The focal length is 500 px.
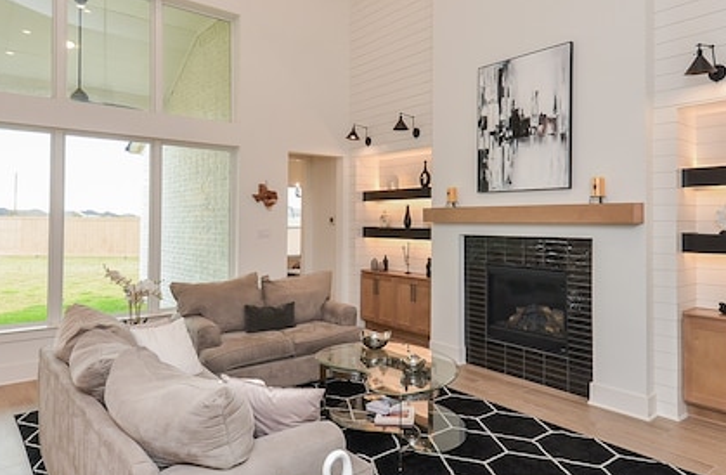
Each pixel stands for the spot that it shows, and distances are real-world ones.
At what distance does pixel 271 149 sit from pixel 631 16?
4438 mm

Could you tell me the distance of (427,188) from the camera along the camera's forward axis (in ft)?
20.5

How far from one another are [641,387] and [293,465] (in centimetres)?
307

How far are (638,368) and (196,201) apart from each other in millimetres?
5180

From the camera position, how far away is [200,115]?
21.0 feet

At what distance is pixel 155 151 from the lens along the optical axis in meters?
6.04

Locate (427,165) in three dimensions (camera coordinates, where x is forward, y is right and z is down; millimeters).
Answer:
(6529, 857, -933)

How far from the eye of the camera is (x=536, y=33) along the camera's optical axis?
459cm

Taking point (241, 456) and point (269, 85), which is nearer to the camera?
point (241, 456)

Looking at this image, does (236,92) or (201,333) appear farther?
(236,92)

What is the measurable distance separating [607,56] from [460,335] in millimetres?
3026

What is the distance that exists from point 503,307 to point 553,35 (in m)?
2.60

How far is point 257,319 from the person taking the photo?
4.77m

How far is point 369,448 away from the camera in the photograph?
3.28 meters

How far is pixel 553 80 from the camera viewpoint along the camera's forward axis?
14.5 feet

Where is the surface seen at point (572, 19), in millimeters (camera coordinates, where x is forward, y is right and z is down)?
(4278, 1836, -1891)

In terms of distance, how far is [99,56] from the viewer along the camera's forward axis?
573 cm

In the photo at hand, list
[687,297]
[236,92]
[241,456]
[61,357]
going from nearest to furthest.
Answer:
[241,456] < [61,357] < [687,297] < [236,92]

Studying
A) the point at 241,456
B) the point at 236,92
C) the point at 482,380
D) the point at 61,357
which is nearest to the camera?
the point at 241,456

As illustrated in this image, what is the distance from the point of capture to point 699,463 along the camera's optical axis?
2.94 meters

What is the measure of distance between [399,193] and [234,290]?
8.62 feet

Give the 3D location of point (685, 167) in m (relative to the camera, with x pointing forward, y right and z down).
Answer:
(3.75, 2.54, -0.55)

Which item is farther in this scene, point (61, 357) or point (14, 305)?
point (14, 305)
